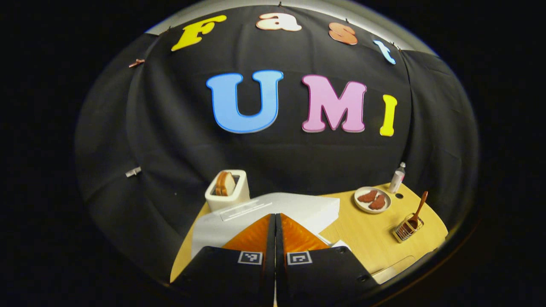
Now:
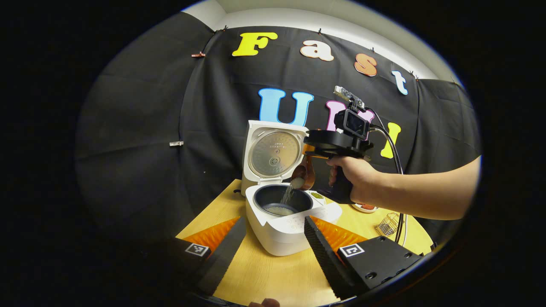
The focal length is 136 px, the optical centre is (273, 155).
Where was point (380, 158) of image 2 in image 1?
[379, 138]
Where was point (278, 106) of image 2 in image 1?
[236, 95]
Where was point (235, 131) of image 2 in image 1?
[191, 140]
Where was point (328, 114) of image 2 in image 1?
[307, 92]
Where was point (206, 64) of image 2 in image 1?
[145, 70]
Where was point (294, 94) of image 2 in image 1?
[255, 75]
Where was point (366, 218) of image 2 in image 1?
[377, 222]
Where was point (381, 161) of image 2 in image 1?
[380, 141]
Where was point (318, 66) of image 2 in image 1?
[283, 37]
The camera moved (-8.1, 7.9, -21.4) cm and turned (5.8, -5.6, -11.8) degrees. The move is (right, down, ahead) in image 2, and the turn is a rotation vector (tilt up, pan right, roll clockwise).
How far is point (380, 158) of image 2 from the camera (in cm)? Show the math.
Match in image 1: (379, 138)
Lens distortion: too large to triangulate
Depth by eye ≈ 76.5 cm
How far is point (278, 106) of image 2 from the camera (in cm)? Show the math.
Match in image 1: (236, 95)
Lens distortion: too large to triangulate
Depth by eye ≈ 75.6 cm
